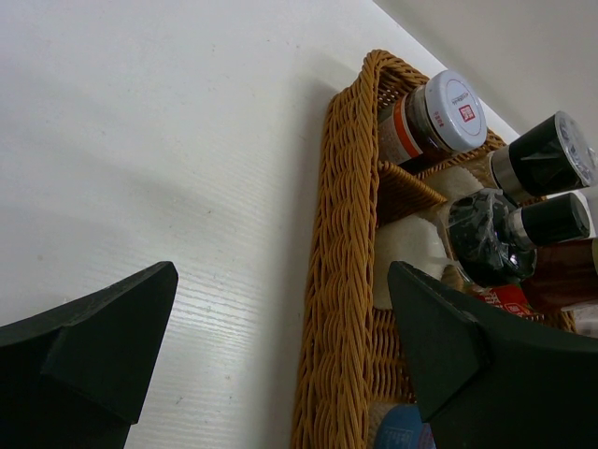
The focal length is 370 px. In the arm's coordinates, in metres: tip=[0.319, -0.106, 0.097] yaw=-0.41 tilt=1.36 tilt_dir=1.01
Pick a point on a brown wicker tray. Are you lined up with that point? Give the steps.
Brown wicker tray: at (351, 367)
Spot straight below the gripper: (198, 308)
Gap right in the image ≈ 0.066 m
Gap up in the image ≈ -0.034 m
Image right, in the arm's axes = (cos(yaw), sin(yaw)) = (cos(-0.41), sin(-0.41)) = (0.917, -0.399)
Image up, in the arm's axes = (-sin(yaw), cos(yaw)) = (0.399, 0.917)
Move = gap right * image right + gap up * image up = 0.066 * (0.917, -0.399) + (-0.034) * (0.399, 0.917) = (0.047, -0.058) m
Goal = tip + move = (0.319, -0.106) + (0.047, -0.058) = (0.366, -0.164) m
Length of the move = sqrt(0.047^2 + (-0.058)^2) = 0.075 m
Lined up (within 0.02 m)? 0.075 >= 0.02, so no
